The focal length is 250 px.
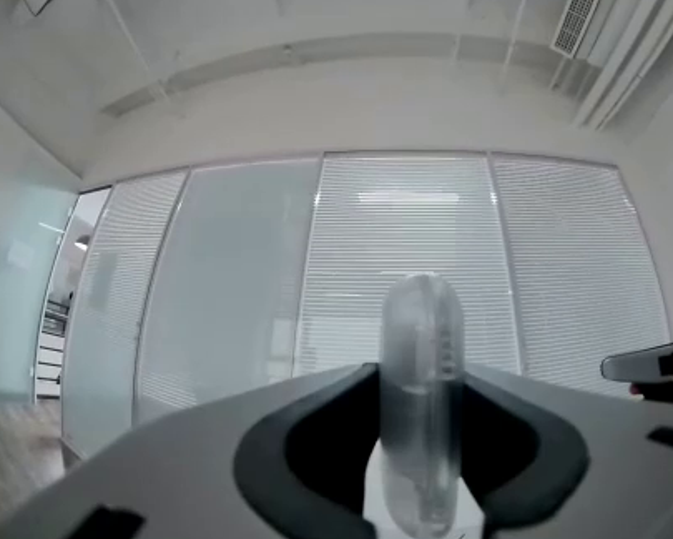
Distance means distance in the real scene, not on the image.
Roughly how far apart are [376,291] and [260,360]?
2.174 feet

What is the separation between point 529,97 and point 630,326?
1.786m

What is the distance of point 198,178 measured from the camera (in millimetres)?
1727

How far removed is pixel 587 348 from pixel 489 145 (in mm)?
1323

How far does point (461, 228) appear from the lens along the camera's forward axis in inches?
46.13

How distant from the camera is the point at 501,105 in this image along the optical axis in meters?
1.306

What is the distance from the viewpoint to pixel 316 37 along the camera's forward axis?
151.7 cm

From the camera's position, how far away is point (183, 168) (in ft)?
5.906

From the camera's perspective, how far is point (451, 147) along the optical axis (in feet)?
4.297

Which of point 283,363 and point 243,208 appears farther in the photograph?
point 243,208

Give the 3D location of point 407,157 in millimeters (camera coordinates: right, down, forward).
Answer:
(410, -680, 1370)

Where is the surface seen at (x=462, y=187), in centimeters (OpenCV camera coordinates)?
(69.8, -46.5, 123.2)

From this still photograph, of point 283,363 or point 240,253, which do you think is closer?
point 283,363

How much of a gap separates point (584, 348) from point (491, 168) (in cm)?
114.1

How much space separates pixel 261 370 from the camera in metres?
1.224

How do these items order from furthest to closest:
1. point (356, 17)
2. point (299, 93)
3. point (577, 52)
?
1. point (299, 93)
2. point (356, 17)
3. point (577, 52)

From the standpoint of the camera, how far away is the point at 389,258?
1225 mm

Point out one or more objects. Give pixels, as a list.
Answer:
- calculator [419,370]
